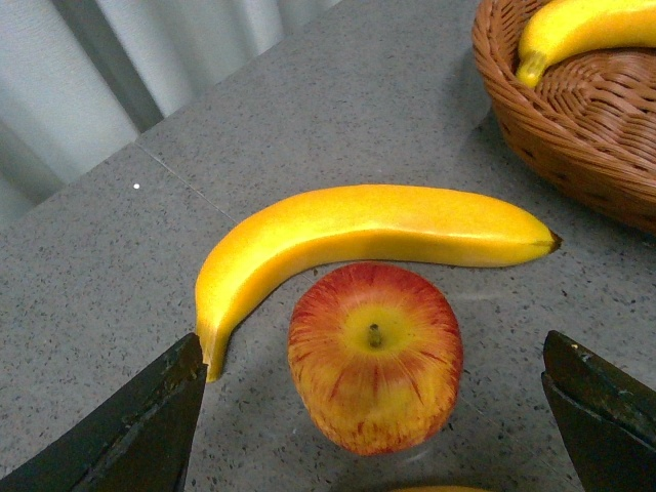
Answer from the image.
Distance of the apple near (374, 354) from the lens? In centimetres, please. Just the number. 14.0
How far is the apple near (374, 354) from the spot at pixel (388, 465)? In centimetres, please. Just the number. 6.8
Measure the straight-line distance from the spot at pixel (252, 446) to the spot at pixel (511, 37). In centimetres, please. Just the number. 29.2
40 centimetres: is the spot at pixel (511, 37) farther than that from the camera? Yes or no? No
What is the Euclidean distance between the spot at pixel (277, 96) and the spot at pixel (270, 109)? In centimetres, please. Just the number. 1.6
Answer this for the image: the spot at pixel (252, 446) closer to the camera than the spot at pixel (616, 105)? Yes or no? Yes
